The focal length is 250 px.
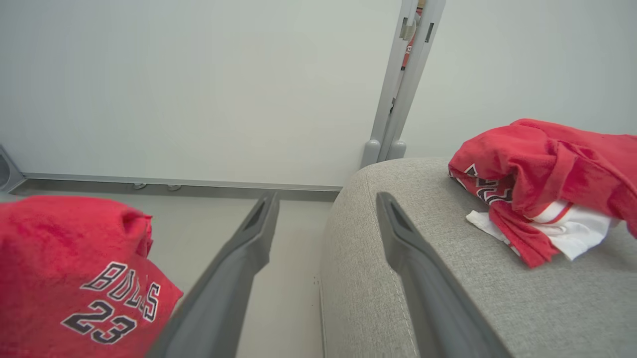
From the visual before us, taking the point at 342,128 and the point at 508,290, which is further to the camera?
the point at 342,128

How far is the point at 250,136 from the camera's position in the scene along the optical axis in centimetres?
60.7

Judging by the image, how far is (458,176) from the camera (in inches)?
10.92

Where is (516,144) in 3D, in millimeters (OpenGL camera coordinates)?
(168, 45, -204)

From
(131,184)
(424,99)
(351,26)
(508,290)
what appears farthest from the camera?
(131,184)

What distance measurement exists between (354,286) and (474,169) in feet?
0.547

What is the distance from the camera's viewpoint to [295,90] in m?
0.546

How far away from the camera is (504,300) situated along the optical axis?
17.4cm

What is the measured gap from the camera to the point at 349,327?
0.239 metres

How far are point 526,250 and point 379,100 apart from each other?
0.459 m

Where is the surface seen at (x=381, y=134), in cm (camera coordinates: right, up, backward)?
(15.8, 16.1, -61.2)

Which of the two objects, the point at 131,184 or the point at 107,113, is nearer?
the point at 107,113

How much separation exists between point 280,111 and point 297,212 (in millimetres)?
274

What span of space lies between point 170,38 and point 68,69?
0.795 ft

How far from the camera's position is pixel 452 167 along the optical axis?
0.272 metres

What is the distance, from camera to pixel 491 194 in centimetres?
23.5

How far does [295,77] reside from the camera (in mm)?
529

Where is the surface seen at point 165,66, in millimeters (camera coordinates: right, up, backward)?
(-320, 275, -504)

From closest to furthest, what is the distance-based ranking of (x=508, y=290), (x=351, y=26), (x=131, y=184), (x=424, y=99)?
(x=508, y=290)
(x=351, y=26)
(x=424, y=99)
(x=131, y=184)

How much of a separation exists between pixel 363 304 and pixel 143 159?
0.671 meters

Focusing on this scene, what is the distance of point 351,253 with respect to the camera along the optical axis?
0.927ft

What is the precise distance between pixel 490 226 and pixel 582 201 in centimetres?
7.0

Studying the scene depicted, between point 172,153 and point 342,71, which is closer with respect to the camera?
point 342,71
